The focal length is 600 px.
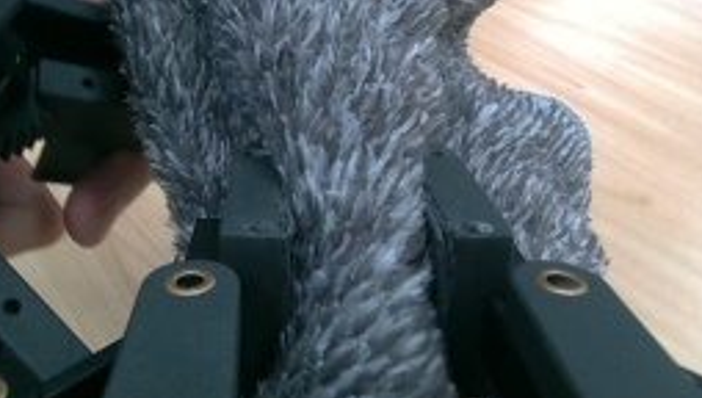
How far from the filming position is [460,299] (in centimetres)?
7.8

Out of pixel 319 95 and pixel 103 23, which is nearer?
pixel 319 95

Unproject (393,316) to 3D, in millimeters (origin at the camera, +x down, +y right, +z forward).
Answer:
(15, 5, 78)

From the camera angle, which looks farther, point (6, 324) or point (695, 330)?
point (695, 330)

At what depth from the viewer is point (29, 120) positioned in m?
0.13

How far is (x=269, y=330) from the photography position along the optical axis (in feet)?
0.25

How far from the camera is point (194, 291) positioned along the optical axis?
0.220ft

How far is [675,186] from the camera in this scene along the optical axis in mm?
337

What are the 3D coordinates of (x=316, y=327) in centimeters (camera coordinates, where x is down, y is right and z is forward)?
(1.6, -0.5, 7.8)

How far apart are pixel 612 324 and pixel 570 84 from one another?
352 millimetres

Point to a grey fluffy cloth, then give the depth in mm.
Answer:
(330, 98), 85 mm

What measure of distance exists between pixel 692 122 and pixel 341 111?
351 millimetres

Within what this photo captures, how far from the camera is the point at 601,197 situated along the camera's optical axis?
1.076 feet

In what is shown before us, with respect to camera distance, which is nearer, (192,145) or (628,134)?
(192,145)

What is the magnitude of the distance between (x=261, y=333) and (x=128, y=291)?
0.714 feet

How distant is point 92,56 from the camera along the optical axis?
14.2cm

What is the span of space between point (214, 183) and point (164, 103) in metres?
0.02

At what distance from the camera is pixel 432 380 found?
78mm
